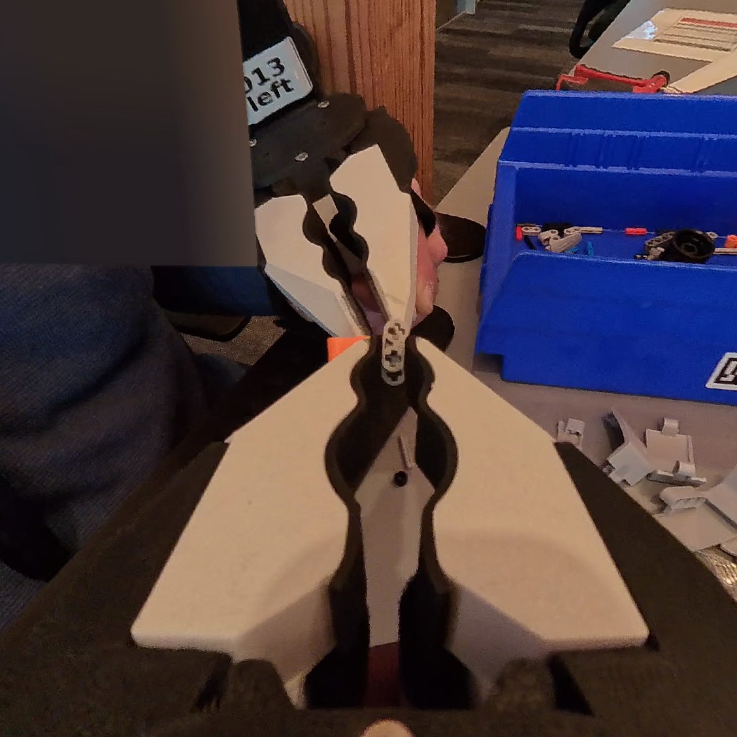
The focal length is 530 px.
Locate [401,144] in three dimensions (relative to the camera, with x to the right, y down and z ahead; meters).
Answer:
(0.015, -0.094, 0.224)

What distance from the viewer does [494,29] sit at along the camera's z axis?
11.955 feet

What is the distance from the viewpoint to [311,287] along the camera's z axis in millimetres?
192

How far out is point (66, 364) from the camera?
272mm

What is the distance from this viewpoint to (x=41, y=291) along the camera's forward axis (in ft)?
0.820

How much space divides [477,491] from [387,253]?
0.396 feet

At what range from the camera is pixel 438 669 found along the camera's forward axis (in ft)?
0.708

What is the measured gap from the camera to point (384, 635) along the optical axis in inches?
9.06

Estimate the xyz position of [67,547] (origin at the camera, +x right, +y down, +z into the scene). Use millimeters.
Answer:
(-148, 89, 265)

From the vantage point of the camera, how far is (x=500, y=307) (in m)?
0.280

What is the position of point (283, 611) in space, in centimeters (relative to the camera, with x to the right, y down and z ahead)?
(-1.0, 3.1, 6.6)

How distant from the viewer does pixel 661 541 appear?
7.3 centimetres

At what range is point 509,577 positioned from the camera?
6.9 cm
